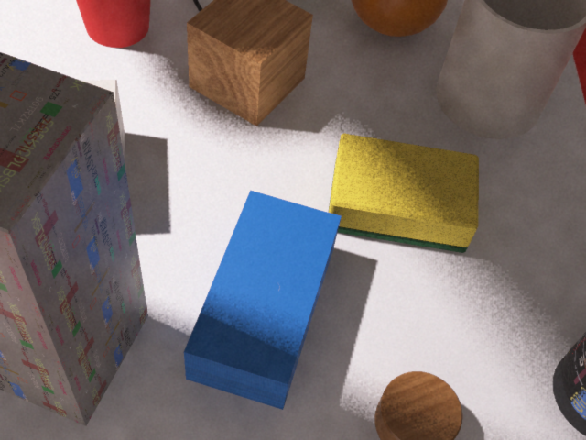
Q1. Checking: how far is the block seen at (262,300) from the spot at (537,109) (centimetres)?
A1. Somewhere around 25.7 centimeters.

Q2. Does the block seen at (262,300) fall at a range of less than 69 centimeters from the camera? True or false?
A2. True

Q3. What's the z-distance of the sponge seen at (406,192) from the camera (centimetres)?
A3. The depth is 49.6 centimeters.

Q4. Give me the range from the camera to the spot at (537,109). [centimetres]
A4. Maybe 55.6 centimeters.

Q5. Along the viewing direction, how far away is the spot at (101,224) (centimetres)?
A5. About 34.4 centimeters.

